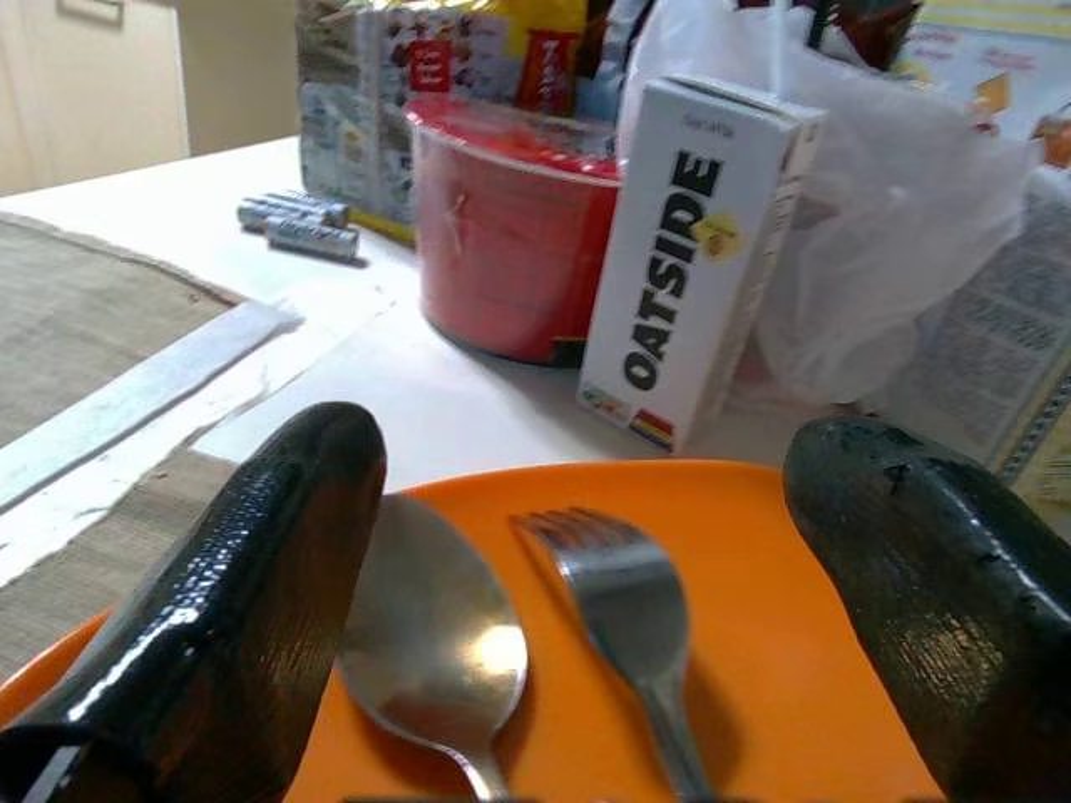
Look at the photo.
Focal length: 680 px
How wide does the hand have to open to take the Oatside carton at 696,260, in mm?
49
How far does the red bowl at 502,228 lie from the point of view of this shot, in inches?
9.6
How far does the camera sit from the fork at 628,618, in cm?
14.3
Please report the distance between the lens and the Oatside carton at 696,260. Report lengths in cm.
19.8
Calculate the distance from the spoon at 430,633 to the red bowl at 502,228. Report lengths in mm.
151
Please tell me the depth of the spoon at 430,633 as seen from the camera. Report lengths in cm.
14.0
